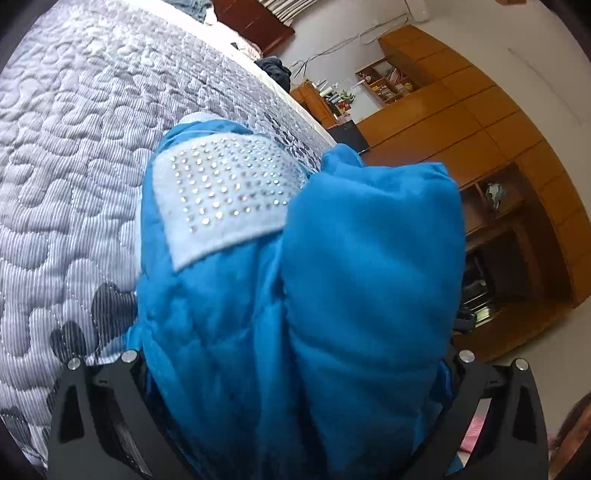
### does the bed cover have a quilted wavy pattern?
yes, it does

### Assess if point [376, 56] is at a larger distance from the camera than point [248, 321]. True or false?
true

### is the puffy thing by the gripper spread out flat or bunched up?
it's folded and bunched up into a thick bundle.

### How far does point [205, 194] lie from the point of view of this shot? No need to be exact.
3 in

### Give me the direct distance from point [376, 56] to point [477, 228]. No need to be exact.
106 in

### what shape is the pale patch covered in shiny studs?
it's roughly a four-sided patch with a rounded edge.

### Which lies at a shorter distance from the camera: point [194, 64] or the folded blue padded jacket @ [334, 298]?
the folded blue padded jacket @ [334, 298]

